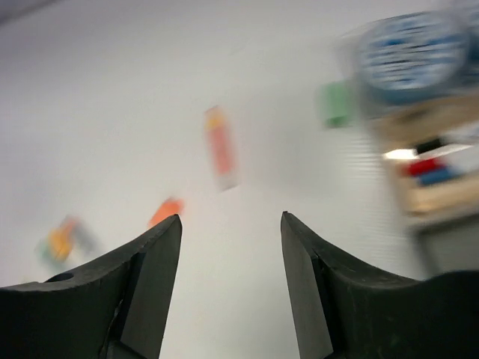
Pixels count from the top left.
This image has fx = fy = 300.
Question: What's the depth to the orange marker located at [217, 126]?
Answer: 363 millimeters

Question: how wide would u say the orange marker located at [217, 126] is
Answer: 24 millimeters

